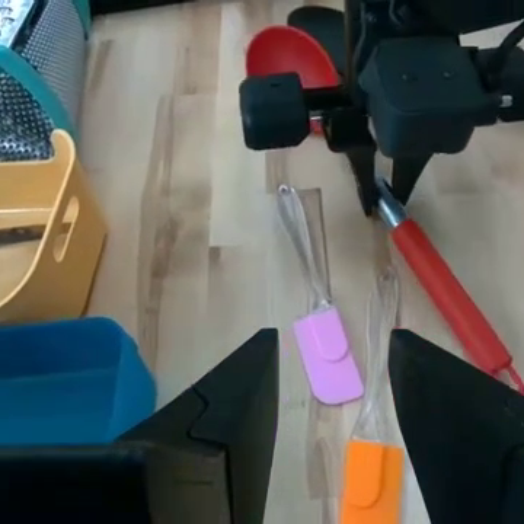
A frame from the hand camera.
Between the claim that the red-headed spatula at (x=441, y=284) is further left than the small pink spatula at (x=328, y=357) and the claim that the small pink spatula at (x=328, y=357) is further left than the red-headed spatula at (x=441, y=284), which is mistaken, the second claim or the first claim?
the first claim
Split the photo with one vertical cut so the small pink spatula at (x=328, y=357) and the red-headed spatula at (x=441, y=284) land in different parts: is the red-headed spatula at (x=441, y=284) in the left or right part?
right
